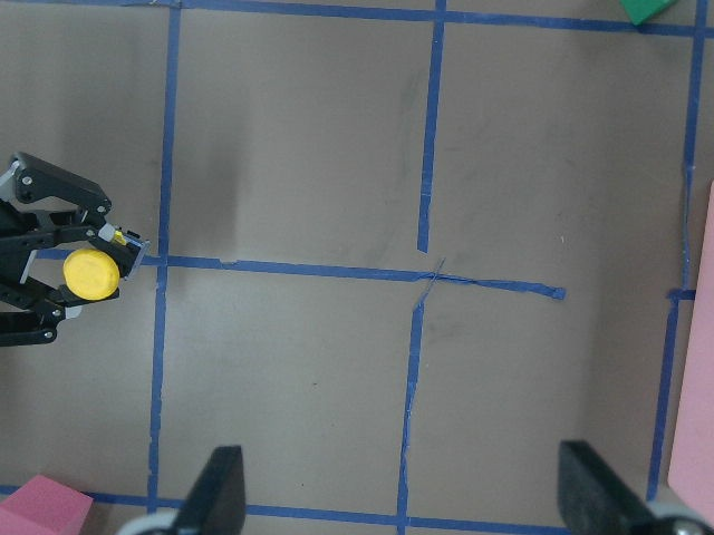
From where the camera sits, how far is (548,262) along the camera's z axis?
0.481m

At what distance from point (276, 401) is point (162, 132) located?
276mm

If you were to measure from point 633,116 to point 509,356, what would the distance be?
0.812 ft

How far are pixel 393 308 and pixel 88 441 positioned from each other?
0.322 meters

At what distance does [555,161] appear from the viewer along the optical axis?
47.7 cm

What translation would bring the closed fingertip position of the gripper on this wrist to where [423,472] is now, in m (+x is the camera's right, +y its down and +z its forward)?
(0.049, 0.135, 0.331)

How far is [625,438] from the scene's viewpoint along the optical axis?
48.5 centimetres

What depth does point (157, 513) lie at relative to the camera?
1.642 ft

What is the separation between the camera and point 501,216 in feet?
1.575

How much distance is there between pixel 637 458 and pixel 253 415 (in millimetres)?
365

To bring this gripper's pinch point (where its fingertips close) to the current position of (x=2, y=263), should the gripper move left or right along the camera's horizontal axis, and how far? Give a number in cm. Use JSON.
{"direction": "left", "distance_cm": 25.0}

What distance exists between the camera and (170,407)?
1.627 ft

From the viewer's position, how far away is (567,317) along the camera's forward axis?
1.583 ft

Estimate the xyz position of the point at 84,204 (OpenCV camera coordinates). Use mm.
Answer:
(-189, -45, 357)

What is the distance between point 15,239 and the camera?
1.122ft

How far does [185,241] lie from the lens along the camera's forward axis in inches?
19.28

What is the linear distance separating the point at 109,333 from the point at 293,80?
0.973ft

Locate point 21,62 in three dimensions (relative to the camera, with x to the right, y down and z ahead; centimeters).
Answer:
(-31.9, -19.6, 48.7)

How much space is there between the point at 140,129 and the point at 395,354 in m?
0.320

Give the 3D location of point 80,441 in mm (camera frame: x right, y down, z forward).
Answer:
(-269, 167, 500)

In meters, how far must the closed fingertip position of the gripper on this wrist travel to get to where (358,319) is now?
0.328

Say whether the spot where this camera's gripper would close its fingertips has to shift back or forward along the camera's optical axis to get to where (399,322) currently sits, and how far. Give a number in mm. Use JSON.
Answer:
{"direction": "forward", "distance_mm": 326}
